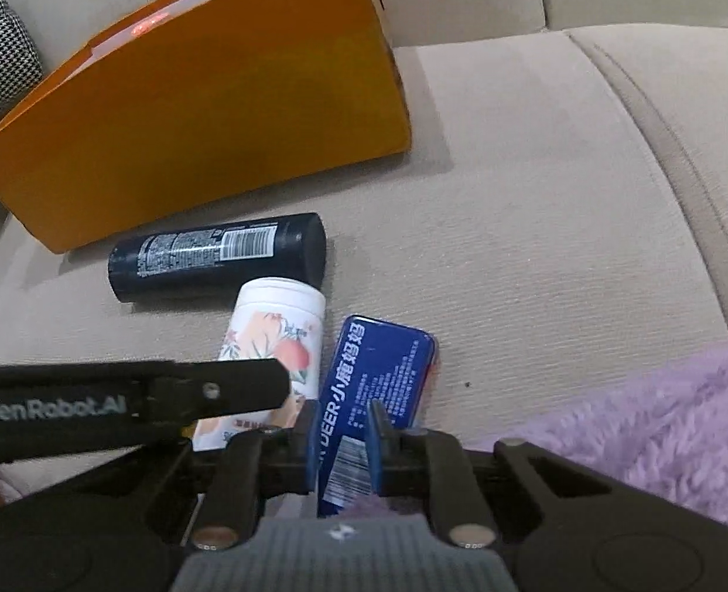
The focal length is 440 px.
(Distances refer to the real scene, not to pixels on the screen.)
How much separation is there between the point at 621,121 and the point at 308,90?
16.0 centimetres

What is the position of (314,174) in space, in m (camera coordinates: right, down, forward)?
(-0.027, -0.067, 0.233)

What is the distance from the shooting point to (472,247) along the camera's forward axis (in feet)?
0.585

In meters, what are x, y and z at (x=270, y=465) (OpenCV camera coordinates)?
(-0.019, 0.035, 0.085)

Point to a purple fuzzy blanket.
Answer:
(703, 469)

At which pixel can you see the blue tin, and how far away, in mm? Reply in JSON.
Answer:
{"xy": [373, 381], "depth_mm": 142}

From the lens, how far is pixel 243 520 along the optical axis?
0.194 feet

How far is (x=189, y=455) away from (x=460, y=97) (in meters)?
0.222

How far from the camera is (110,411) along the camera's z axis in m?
0.069

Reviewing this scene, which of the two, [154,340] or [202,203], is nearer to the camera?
[154,340]

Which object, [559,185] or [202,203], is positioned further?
[202,203]

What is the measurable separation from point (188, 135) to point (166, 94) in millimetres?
29

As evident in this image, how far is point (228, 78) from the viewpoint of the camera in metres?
0.188

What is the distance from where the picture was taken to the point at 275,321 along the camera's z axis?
156 millimetres

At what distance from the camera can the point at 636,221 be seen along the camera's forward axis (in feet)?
0.526

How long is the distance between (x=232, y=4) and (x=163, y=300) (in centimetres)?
15.0

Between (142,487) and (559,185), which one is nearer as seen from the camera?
(142,487)

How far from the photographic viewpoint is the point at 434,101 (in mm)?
229

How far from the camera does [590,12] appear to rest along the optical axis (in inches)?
11.95
